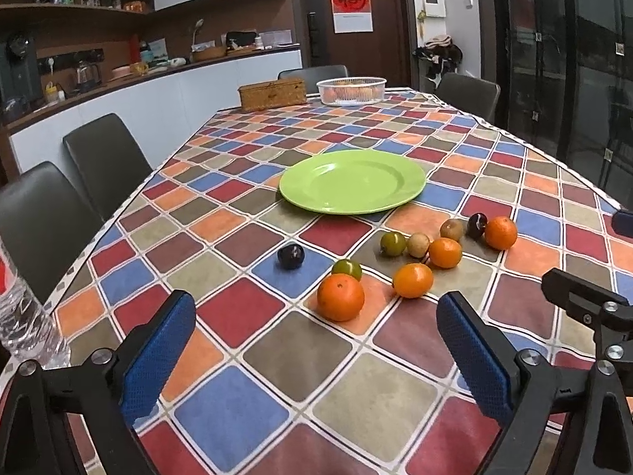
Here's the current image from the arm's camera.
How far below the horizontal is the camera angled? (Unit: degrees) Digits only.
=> 35
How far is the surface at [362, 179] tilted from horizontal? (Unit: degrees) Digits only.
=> 2
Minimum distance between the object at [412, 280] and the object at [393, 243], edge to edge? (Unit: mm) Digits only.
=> 42
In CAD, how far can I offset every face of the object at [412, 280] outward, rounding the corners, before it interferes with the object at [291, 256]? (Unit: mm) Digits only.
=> 95
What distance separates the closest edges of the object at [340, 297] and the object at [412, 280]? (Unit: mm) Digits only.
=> 31
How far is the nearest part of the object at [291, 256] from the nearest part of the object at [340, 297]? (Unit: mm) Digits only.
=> 60
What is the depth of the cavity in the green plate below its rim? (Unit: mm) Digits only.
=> 15
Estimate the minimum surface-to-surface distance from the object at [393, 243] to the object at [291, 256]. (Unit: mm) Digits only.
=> 81
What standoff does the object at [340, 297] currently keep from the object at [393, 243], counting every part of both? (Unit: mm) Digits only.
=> 67
